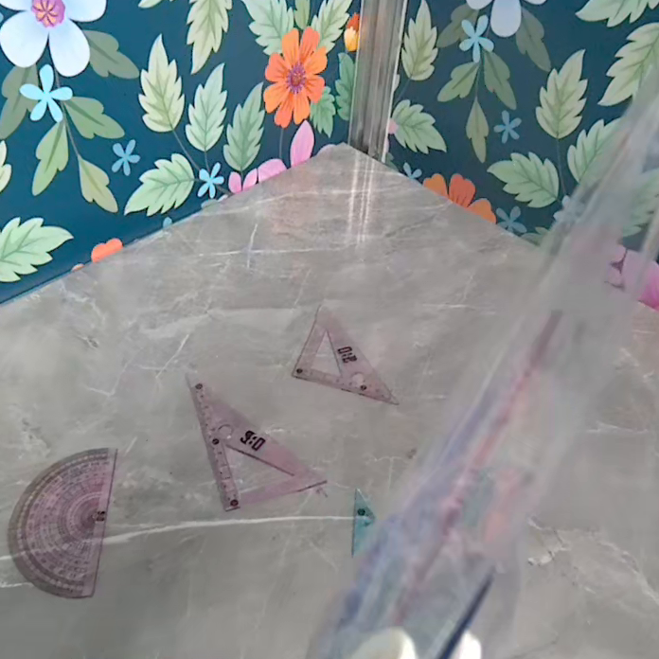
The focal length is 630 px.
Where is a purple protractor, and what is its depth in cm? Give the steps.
Position in the image: (59, 519)
Opposite edges: (46, 592), (69, 456)
Apparent size = sqrt((69 - 46)**2 + (592 - 456)**2) = 138 px
True size ~ 8.6 cm
Distance from the camera = focal length * true size / apparent size = 630 * 8.6 / 138 = 39.3 cm
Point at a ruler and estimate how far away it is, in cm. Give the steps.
Position in the image: (229, 436)
Opposite edges: (216, 484), (258, 429)
Apparent size = sqrt((258 - 216)**2 + (484 - 429)**2) = 69 px
True size ~ 4.7 cm
Distance from the camera = focal length * true size / apparent size = 630 * 4.7 / 69 = 42.9 cm
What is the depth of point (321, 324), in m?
0.518
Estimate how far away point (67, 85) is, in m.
0.492
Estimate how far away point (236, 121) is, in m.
0.621
